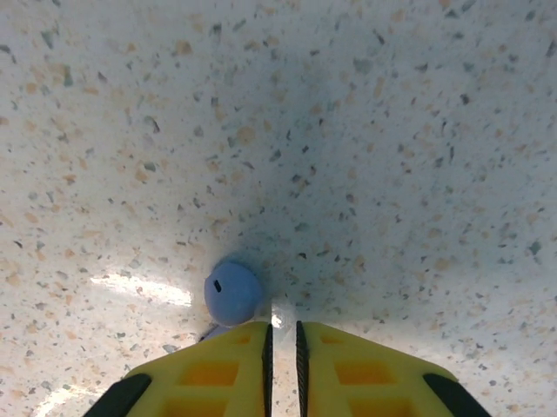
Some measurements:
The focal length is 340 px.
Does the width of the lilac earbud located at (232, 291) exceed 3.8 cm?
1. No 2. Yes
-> 1
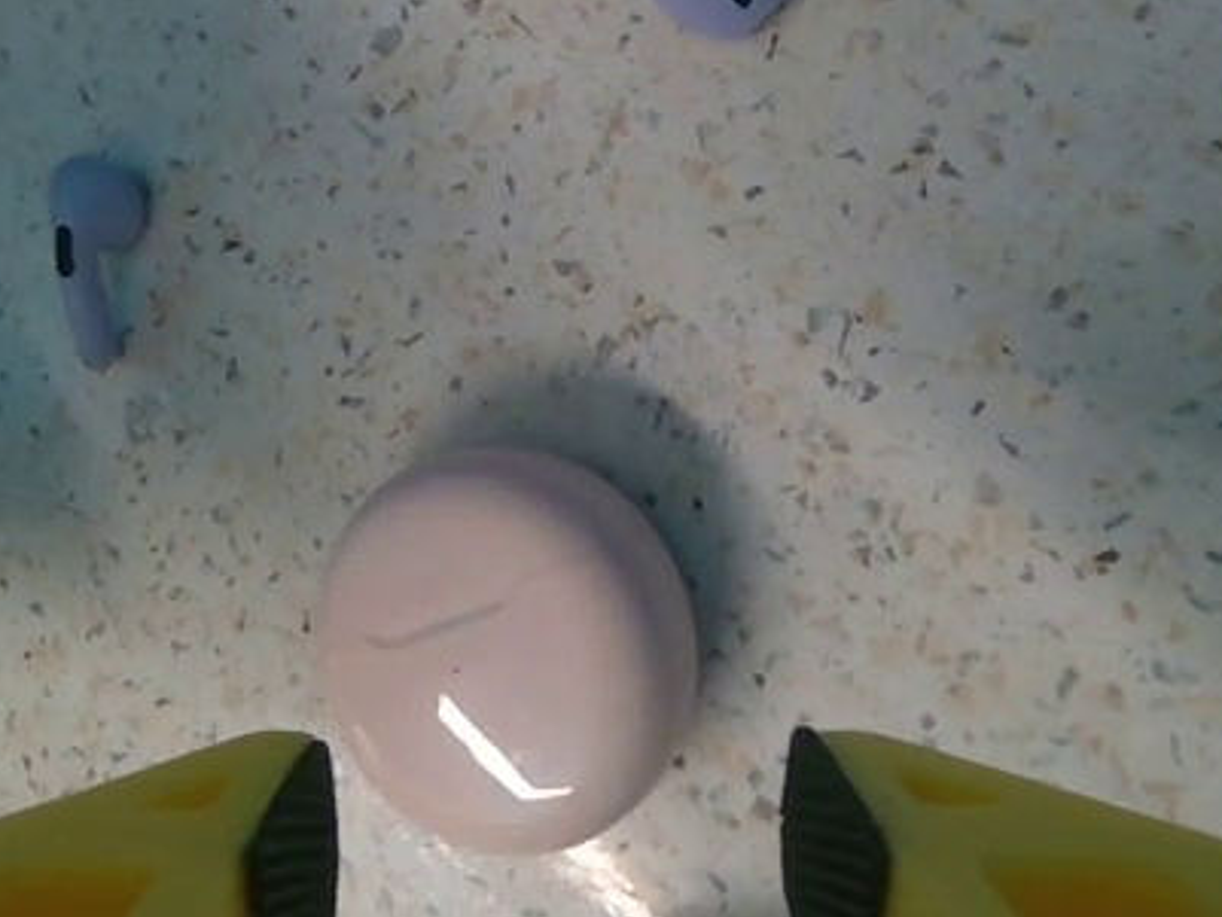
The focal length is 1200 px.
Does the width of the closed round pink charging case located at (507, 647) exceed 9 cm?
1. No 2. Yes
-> 1
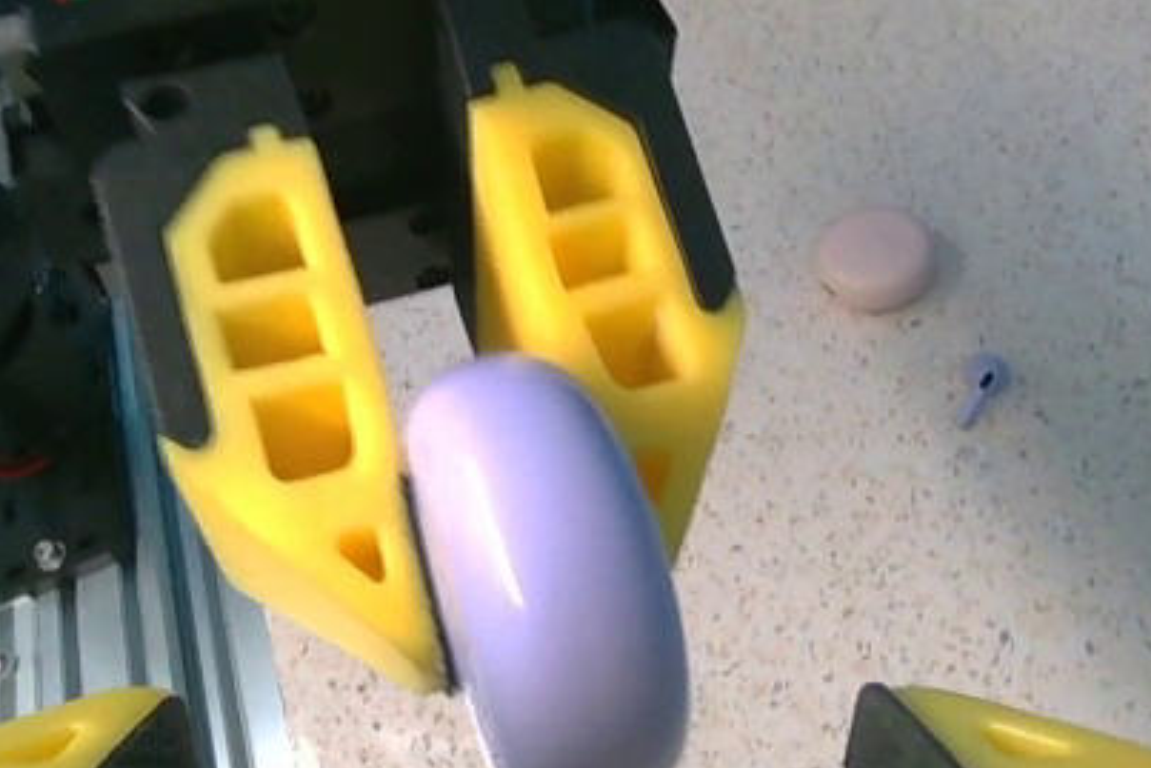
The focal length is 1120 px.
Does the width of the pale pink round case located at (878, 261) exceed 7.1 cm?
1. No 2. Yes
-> 1
